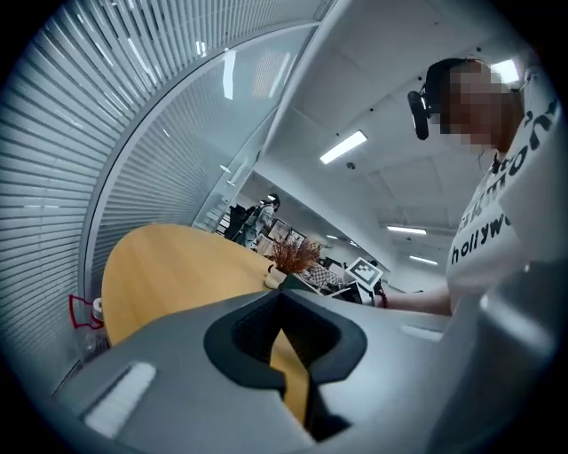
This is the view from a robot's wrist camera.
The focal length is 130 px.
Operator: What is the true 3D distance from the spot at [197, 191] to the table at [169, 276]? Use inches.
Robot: Approx. 37.5 inches
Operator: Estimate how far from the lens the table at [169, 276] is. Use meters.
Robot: Approx. 0.240 meters
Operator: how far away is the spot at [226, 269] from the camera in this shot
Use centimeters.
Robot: Approx. 45.6 centimeters
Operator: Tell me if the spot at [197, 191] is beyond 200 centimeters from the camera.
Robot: No
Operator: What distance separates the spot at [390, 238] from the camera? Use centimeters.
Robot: Approx. 472.3 centimeters
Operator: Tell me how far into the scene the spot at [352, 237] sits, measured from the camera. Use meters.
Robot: Approx. 4.382 meters
